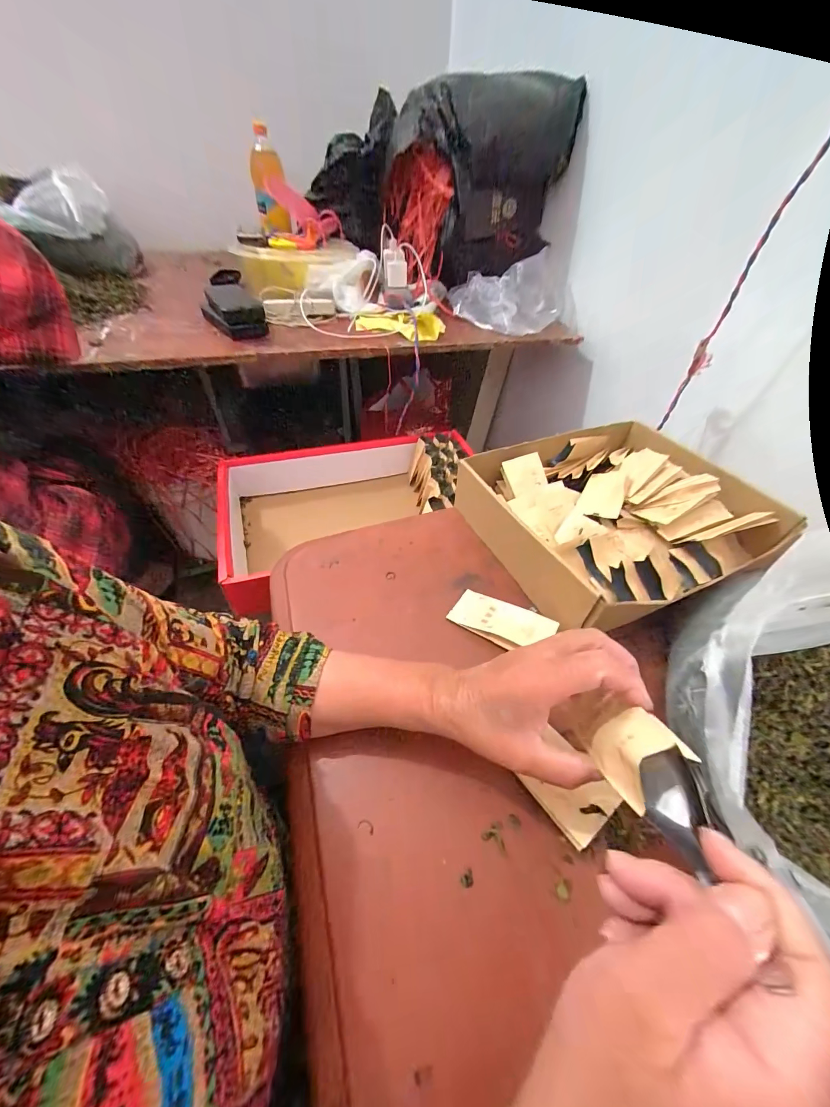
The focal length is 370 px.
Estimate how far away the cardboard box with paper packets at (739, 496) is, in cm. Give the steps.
Edge pixels: (461, 516), (804, 518)
True span ~ 44.8 cm
Span in pixels = sqrt((804 - 461)**2 + (518 - 516)**2) = 343 px
Depth = focal length * true span / span in pixels = 370 * 44.8 / 343 = 48.3 cm
